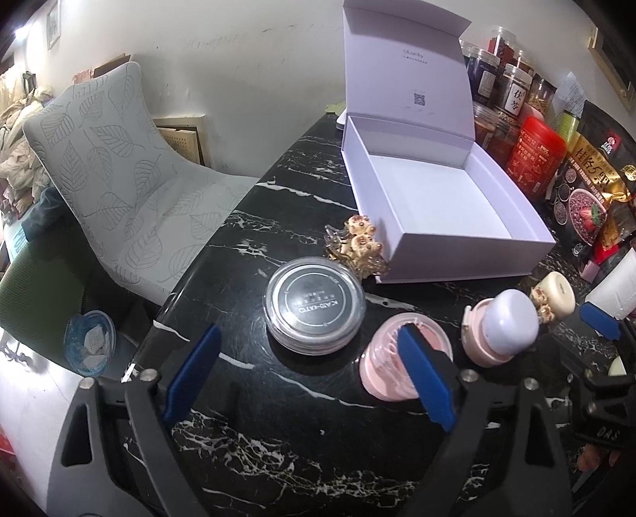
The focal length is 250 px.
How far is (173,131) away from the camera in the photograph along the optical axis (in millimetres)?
695

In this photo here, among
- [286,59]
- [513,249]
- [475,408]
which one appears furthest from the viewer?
[286,59]

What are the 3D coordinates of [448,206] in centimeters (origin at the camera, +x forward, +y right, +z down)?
(26.6, 17.2, -6.1)

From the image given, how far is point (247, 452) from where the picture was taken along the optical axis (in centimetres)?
11.1

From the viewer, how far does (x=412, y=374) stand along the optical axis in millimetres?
92

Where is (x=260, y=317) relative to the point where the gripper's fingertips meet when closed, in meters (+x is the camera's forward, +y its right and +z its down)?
(0.041, -0.036, 0.011)

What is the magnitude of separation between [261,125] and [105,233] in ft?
1.736

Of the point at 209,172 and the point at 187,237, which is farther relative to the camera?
the point at 209,172

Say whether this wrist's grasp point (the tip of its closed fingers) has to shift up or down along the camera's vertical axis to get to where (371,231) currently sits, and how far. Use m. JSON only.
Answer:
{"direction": "up", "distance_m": 0.052}

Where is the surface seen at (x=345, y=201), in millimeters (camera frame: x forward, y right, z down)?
(258, 38, -57)

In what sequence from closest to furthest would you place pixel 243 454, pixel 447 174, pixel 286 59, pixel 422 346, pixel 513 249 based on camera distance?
pixel 422 346 → pixel 243 454 → pixel 513 249 → pixel 447 174 → pixel 286 59

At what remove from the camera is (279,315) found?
14.1 cm

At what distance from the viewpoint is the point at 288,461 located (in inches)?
4.32

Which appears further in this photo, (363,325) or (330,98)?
(330,98)

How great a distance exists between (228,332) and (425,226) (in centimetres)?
21.5

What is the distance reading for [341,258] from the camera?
17.7cm

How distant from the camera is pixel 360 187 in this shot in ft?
0.812

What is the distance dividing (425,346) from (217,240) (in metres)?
0.190

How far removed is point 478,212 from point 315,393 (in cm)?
29.4

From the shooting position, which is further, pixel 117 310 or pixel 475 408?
pixel 117 310

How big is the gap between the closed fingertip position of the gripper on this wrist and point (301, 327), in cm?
1.2

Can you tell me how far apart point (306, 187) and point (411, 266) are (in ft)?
0.493

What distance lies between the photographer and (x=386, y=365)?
12.4cm

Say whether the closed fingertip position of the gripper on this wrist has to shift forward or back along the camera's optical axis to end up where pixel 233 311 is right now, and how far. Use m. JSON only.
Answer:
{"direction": "forward", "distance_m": 0.042}

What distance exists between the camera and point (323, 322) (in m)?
0.141

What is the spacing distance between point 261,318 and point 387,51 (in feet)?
1.287

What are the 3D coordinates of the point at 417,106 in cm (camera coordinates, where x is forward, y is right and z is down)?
(28.3, 15.5, -21.5)
